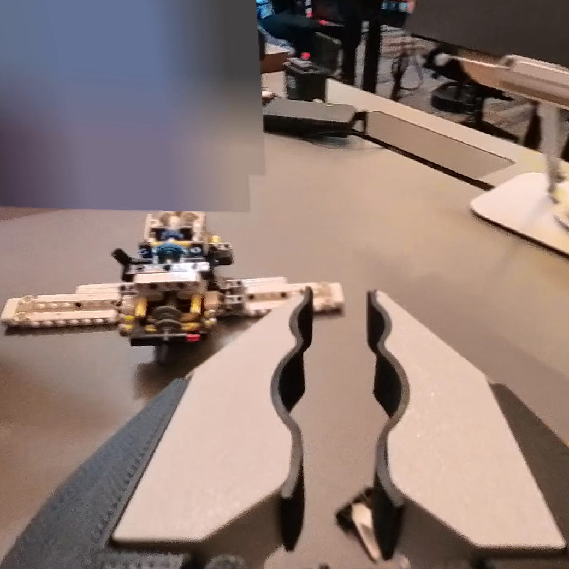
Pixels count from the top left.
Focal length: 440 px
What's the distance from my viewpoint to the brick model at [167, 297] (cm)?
29.4 centimetres.
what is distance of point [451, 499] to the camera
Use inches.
2.5 inches.
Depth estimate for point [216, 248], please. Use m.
0.340 metres.
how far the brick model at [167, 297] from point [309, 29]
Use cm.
289.4 centimetres.
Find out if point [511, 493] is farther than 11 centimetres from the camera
No.
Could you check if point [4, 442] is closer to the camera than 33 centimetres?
Yes.
